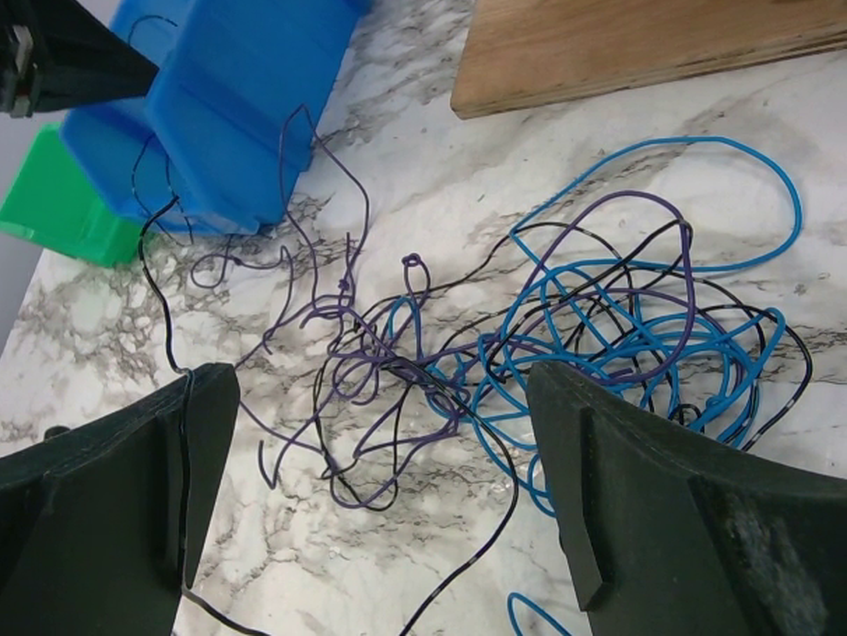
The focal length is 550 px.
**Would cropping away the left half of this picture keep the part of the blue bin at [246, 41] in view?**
no

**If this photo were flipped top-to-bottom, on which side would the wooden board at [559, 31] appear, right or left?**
right

